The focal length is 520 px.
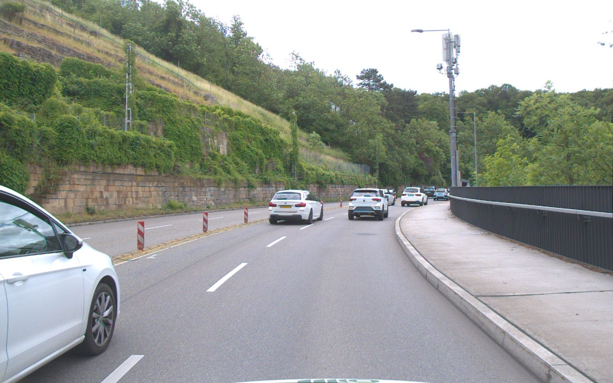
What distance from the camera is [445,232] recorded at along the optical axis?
15468 mm

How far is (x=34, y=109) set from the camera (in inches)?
911

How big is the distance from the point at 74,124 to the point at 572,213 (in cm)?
1968

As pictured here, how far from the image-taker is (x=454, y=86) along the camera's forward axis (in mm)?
29172

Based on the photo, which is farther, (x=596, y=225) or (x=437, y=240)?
(x=437, y=240)

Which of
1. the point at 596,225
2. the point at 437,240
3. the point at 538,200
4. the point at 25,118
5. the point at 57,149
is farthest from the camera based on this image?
the point at 57,149

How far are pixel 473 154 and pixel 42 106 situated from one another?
6434cm

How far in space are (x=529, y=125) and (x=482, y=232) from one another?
10.5 ft

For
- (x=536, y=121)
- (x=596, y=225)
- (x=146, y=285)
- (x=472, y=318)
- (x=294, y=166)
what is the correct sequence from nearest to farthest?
1. (x=472, y=318)
2. (x=146, y=285)
3. (x=596, y=225)
4. (x=536, y=121)
5. (x=294, y=166)

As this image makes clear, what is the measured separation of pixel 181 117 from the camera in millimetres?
35622

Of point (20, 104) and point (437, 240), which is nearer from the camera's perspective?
point (437, 240)

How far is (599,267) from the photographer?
27.2 ft

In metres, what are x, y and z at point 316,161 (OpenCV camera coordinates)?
(0.64, -3.14, 62.02)

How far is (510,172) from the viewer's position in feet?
67.4

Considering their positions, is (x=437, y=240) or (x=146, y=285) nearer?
(x=146, y=285)

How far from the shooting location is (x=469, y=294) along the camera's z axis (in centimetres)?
686

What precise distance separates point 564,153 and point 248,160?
32.6m

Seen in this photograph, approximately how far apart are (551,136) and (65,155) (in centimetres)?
1873

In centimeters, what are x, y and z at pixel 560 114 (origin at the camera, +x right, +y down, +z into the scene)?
(724, -204, 1501)

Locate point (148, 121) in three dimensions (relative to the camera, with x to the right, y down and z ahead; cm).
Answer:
(-1029, -407, 3266)

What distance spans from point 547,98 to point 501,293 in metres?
10.3

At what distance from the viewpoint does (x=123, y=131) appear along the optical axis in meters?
30.9

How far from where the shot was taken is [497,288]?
23.4 ft
